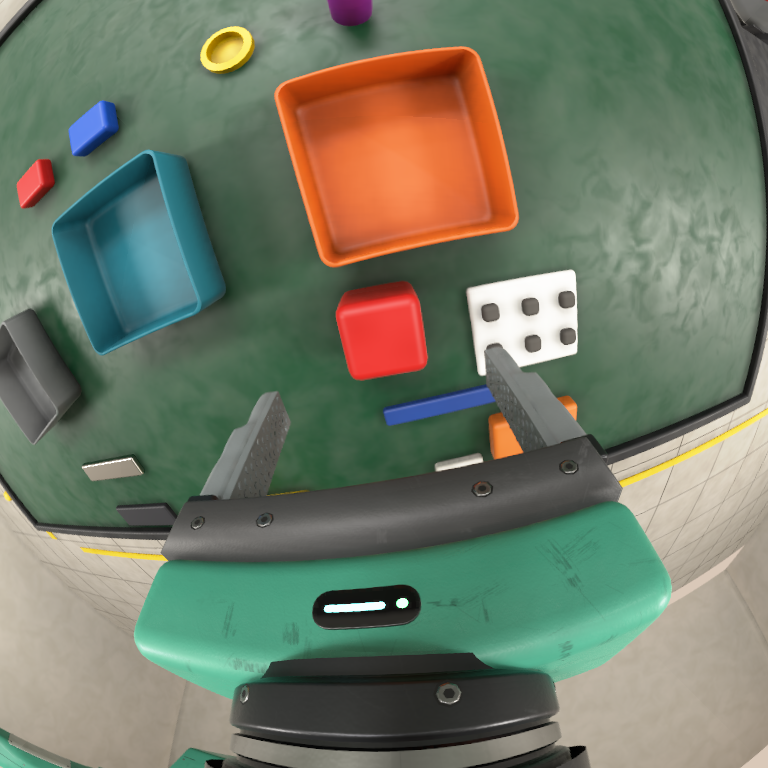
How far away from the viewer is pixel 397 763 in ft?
0.072

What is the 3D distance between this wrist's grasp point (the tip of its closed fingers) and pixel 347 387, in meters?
0.140

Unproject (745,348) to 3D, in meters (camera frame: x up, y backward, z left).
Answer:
(0.050, -0.285, -0.511)

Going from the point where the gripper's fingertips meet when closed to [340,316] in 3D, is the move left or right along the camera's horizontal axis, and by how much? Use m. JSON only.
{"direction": "left", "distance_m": 0.027}

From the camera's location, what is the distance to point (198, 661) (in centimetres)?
4.2

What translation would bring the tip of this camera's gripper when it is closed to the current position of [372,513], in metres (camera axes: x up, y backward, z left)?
(-0.026, 0.095, 0.002)

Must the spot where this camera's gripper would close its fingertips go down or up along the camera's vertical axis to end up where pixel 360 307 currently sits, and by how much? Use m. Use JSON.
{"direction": "up", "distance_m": 0.050}

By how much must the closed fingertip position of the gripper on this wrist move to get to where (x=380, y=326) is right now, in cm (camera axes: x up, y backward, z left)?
(3.9, -5.2, 0.2)

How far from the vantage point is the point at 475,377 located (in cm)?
29.9

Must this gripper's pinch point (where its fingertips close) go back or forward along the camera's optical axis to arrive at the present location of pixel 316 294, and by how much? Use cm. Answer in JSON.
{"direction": "forward", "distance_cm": 9.6}

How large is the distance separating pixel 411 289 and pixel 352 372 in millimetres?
70

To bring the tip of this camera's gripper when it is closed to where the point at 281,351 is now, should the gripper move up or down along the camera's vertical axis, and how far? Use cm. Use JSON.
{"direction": "up", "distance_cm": 3.0}

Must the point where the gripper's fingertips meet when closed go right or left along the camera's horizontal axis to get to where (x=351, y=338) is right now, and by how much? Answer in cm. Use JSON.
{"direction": "left", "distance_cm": 2.0}

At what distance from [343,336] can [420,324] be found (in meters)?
0.051

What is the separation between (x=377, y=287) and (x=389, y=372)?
6.4cm

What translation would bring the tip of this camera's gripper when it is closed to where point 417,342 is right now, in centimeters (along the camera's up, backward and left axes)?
(2.9, -5.8, -2.3)

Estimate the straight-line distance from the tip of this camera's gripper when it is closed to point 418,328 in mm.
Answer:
70

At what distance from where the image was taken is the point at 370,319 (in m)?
0.214

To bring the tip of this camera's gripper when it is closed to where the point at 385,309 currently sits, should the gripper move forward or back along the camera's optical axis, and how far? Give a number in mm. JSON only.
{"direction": "forward", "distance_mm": 47}

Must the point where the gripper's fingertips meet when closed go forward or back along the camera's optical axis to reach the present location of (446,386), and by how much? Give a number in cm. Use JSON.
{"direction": "forward", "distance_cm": 13.8}
